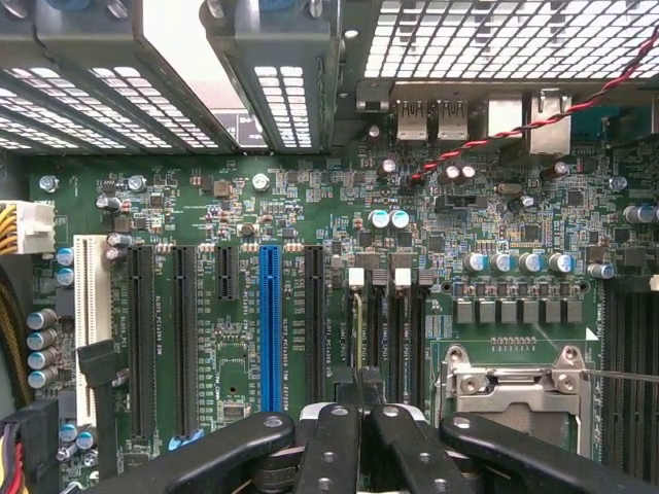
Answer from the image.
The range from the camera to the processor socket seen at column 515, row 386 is 189 millimetres.
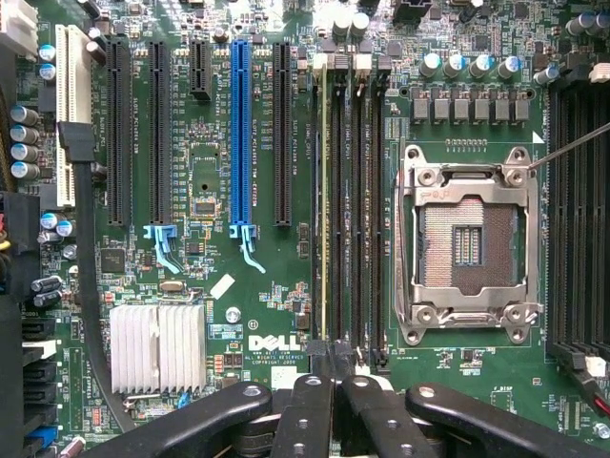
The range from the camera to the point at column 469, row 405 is 96 millimetres.
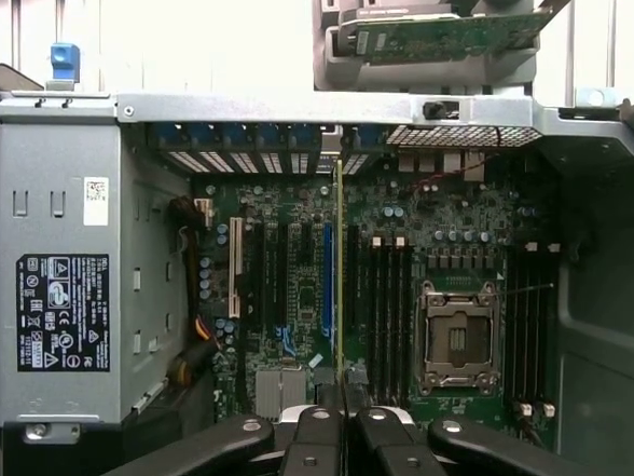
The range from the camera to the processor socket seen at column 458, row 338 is 377 millimetres.
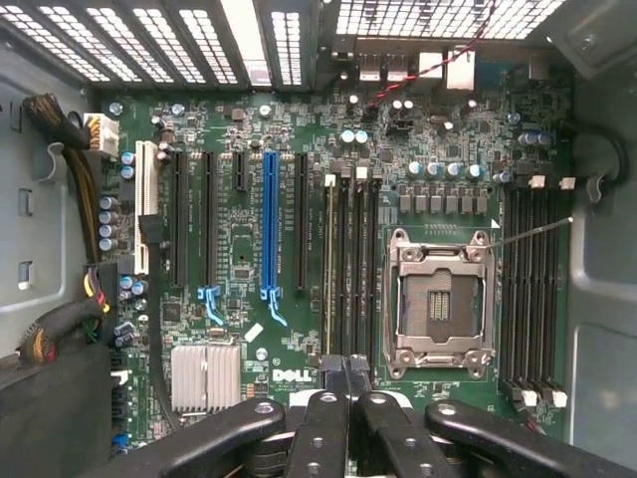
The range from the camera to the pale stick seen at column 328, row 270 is 265 millimetres.
